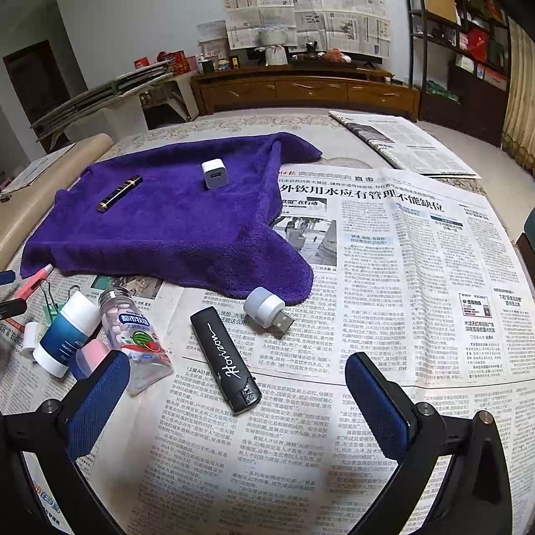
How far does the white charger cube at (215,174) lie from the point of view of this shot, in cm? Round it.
28 cm
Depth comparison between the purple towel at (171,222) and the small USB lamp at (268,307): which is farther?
the purple towel
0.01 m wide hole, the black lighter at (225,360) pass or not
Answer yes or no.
no
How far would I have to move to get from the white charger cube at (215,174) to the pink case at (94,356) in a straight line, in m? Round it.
0.23 m
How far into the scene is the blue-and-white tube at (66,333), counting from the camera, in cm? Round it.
17 cm
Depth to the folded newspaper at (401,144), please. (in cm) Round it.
32 cm
